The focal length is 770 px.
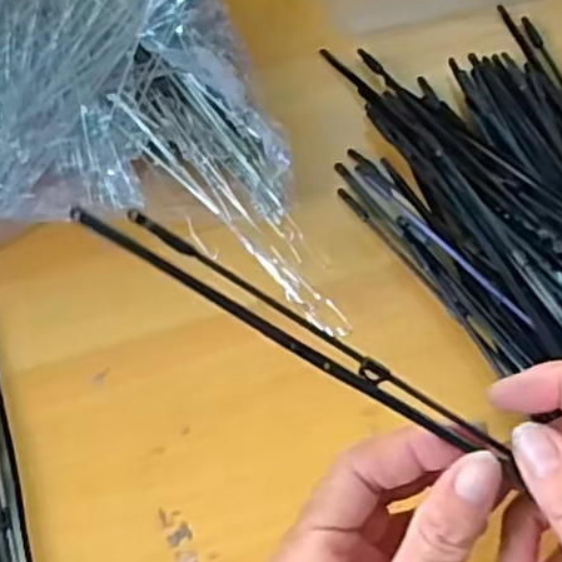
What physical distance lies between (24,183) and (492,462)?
24.9 centimetres

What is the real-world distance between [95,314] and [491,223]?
0.639 ft

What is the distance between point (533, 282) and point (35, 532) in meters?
0.24

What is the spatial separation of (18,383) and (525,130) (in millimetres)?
275

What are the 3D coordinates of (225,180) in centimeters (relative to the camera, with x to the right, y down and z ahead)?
(-2.6, -4.9, 38.4)

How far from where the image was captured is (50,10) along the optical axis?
16.19 inches

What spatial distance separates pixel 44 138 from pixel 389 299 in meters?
0.18

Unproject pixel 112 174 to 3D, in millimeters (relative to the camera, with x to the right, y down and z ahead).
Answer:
(-78, -50, 372)

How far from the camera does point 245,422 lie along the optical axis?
0.35 m

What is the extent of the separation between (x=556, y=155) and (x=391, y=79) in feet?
0.34

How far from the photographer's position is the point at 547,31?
43.8cm

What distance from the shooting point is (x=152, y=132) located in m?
0.39

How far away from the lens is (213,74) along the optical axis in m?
0.41

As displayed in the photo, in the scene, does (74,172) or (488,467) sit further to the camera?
(74,172)

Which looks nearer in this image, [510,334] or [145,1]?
[510,334]

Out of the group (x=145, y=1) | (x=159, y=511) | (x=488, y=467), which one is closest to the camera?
(x=488, y=467)

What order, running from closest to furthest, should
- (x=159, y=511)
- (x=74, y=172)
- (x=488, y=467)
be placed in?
1. (x=488, y=467)
2. (x=159, y=511)
3. (x=74, y=172)

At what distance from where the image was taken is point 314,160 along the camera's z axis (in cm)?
41.1

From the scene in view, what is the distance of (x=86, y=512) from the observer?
0.34 meters

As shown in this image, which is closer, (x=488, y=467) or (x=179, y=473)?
(x=488, y=467)

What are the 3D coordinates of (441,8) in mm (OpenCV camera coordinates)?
(96, -163, 454)

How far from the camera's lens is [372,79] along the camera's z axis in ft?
1.40

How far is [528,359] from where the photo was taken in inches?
13.56
